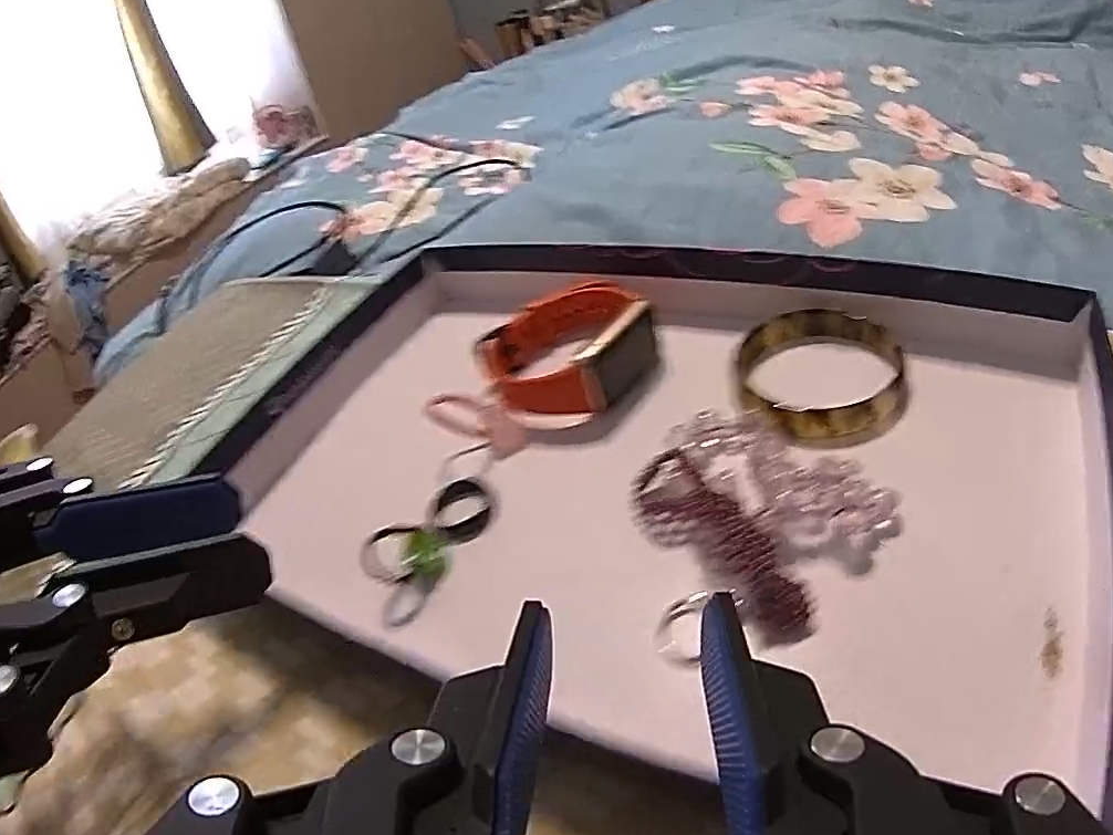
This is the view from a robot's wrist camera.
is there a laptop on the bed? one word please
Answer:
no
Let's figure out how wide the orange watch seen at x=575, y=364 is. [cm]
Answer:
6.3 centimeters
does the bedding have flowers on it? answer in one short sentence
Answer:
yes, the blue bedding has pink and cream flowers on it.
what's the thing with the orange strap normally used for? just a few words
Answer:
telling the time
